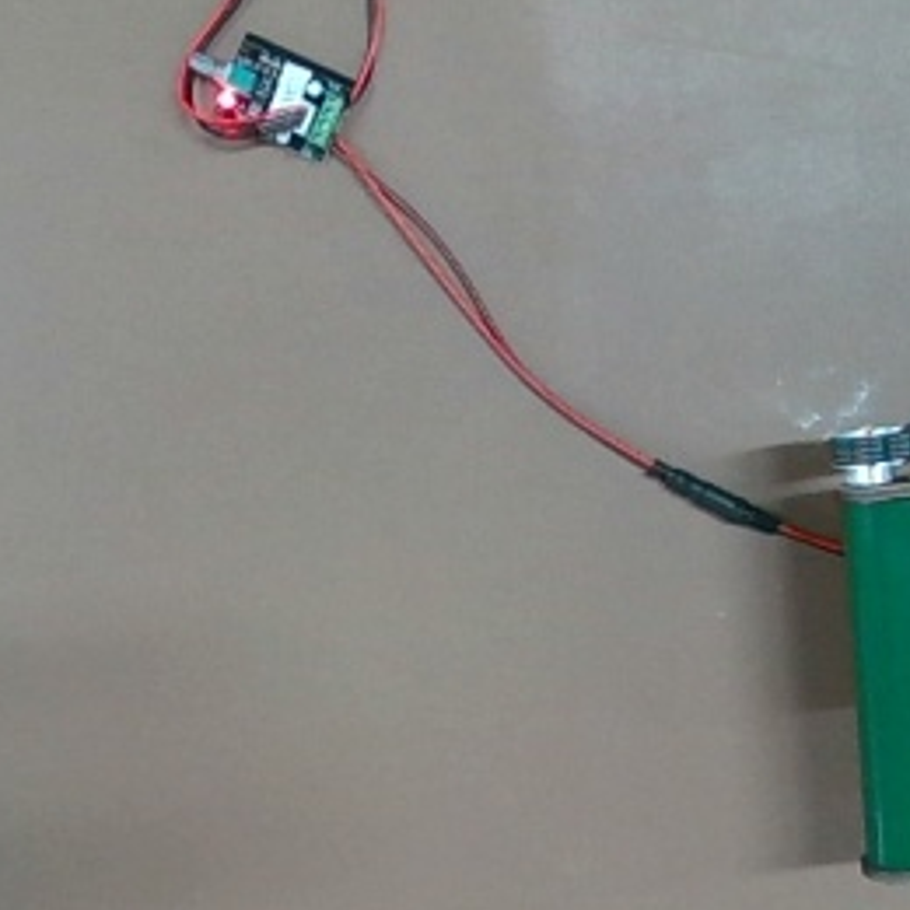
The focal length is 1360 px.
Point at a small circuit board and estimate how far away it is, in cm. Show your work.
Location: (274, 82)
Opposite edges: (224, 66), (337, 123)
Size in the image = √((337 − 224)² + (123 − 66)²) = 127 px
Real size ≈ 5.1 cm
Distance from the camera = focal length × real size ÷ size in the image = 1360 × 5.1 ÷ 127 = 54.6 cm
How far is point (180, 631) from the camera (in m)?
0.60
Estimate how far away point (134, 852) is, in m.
0.62
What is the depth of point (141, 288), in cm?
57.4
